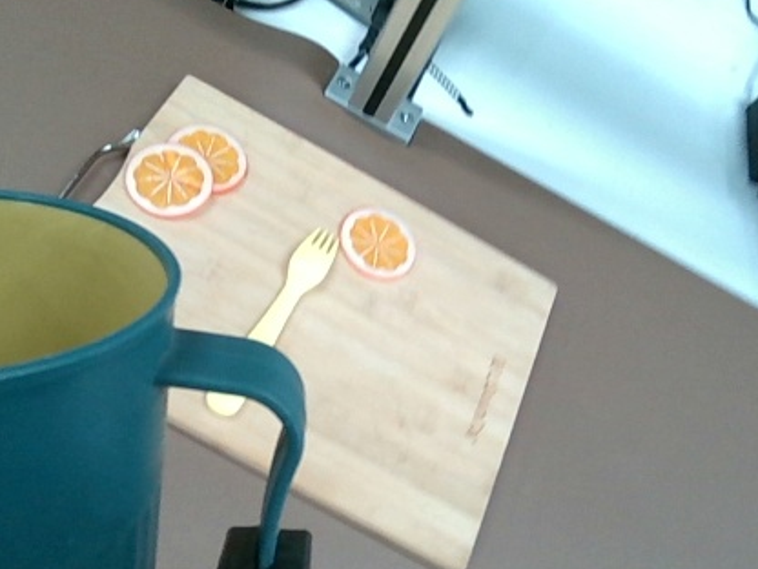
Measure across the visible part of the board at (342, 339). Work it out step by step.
Real span ≈ 32.3 cm
Endpoints: (98, 199), (509, 435)
Apparent span = √((509 - 98)² + (435 - 199)²) = 474 px
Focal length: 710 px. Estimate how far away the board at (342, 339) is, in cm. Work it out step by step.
Distance = focal length · real span / apparent span = 710 · 32.3 / 474 = 48.4 cm
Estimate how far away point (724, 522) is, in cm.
53.4
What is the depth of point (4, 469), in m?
0.093
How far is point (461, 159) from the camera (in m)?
0.594
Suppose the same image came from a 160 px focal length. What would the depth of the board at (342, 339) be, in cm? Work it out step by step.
Distance = focal length · real span / apparent span = 160 · 32.3 / 474 = 10.9 cm
